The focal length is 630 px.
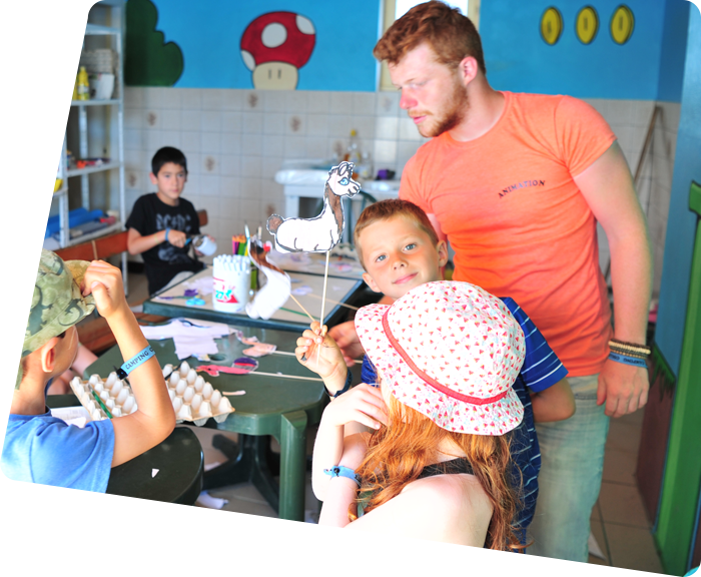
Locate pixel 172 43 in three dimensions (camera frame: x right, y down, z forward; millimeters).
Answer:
(-1443, -1987, 5109)

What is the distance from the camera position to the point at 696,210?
195cm

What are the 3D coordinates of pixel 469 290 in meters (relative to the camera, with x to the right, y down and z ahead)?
(0.19, 0.00, 0.99)

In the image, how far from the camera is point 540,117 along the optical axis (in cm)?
148

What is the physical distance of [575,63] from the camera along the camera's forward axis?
177 inches

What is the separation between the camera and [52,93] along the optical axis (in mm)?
4043

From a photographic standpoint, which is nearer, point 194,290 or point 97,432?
point 97,432

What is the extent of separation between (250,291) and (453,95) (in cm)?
114

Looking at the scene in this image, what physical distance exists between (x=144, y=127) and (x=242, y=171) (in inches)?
37.0

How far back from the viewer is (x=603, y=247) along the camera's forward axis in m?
4.66

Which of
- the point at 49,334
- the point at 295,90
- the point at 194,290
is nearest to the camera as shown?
the point at 49,334

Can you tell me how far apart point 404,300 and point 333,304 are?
1.27 metres

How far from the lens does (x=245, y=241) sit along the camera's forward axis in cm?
230

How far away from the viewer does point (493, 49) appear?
4.57 meters

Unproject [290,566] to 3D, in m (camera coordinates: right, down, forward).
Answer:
(-0.13, 0.60, 1.36)

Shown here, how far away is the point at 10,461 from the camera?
3.06 feet

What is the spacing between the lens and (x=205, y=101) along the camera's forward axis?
16.9 ft

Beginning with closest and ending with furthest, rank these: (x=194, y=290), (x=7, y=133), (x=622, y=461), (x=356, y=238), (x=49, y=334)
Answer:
(x=49, y=334), (x=356, y=238), (x=194, y=290), (x=622, y=461), (x=7, y=133)

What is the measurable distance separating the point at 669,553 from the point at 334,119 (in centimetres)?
380

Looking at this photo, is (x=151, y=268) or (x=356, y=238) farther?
(x=151, y=268)

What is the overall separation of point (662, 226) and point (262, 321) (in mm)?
2991

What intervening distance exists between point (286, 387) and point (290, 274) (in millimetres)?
1077

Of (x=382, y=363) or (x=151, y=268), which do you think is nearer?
(x=382, y=363)
